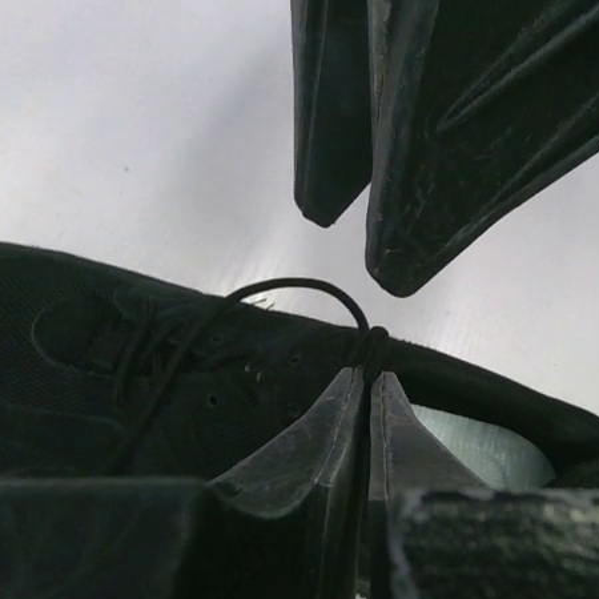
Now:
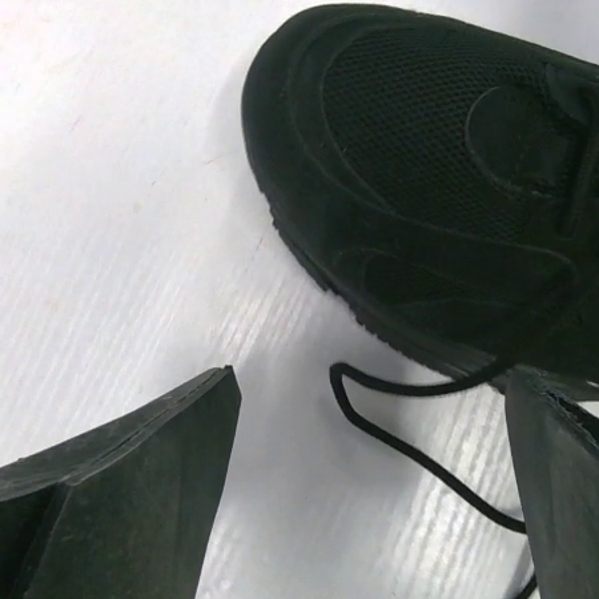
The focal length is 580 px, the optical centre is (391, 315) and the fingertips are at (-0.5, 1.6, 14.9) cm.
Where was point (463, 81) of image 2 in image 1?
[41, 294]
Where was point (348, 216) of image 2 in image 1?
out of view
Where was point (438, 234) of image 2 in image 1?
[12, 410]
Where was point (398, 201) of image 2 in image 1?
out of view
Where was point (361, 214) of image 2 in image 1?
out of view
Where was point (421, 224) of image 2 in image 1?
out of view
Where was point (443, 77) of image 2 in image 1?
[25, 291]
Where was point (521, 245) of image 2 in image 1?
[84, 416]
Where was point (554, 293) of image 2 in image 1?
[114, 456]
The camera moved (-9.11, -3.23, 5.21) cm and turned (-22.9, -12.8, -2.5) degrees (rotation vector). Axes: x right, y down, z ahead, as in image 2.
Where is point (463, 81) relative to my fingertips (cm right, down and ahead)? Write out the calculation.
In image 1: (41, 294)
Lens distortion: small
With the camera's turn undone = (41, 294) rotated by (22.9, 12.8, 2.5) degrees = (182, 47)
Disparity in x = 182 − 463 = -281 px
Pixels from centre = 182 − 391 = -209 px
Depth = (focal length × move right − pixels from centre × move ahead) / disparity = (580 × (-9.11) − (-209) × 5.21) / (-281) = (-5283.8 − (-1088.89)) / (-281) = -4194.91 / (-281) = 14.9 cm
Right of the camera = (x − centre x) × depth / focal length = (463 − 391) × 14.9 / 580 = 1.8 cm
Down from the camera = (y − centre y) × depth / focal length = (81 − 315) × 14.9 / 580 = -6.0 cm
From the fingertips = (right, down, depth) − fingertips = (1.8, -6.0, 14.9) − (-0.5, 1.6, 14.9) = (2.3, -7.6, 0.0) cm
Between the fingers? no
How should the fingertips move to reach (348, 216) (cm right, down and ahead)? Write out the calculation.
In image 1: out of view, so can't triangulate
Estimated depth ≈ 15.4 cm
Right of the camera = (x − centre x) × depth / focal length = (348 − 391) × 15.4 / 580 = -1.1 cm
Down from the camera = (y − centre y) × depth / focal length = (216 − 315) × 15.4 / 580 = -2.6 cm
From the fingertips = (right, down, depth) − fingertips = (-1.1, -2.6, 15.4) − (-0.5, 1.6, 14.9) = (-0.6, -4.2, 0.5) cm
Between the fingers? no
